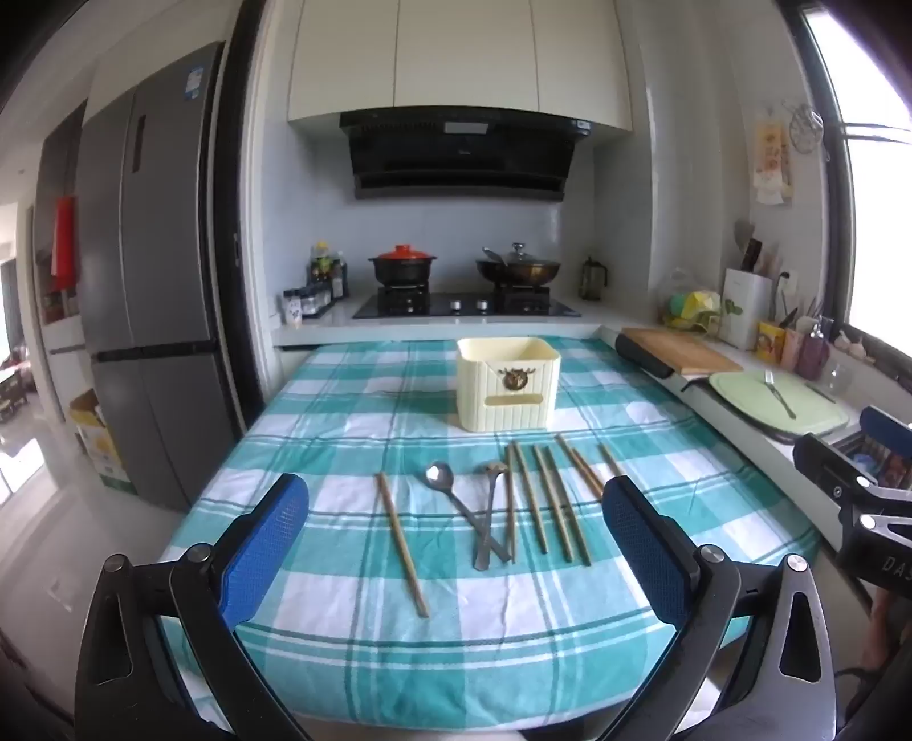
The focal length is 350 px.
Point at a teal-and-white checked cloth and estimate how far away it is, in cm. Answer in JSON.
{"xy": [540, 639], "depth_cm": 23.9}
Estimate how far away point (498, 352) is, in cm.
65.2
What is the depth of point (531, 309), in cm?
118.5
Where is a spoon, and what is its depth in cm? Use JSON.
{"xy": [438, 477], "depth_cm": 44.7}
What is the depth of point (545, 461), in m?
0.50
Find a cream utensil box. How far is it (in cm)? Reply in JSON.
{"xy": [505, 377], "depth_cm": 54.0}
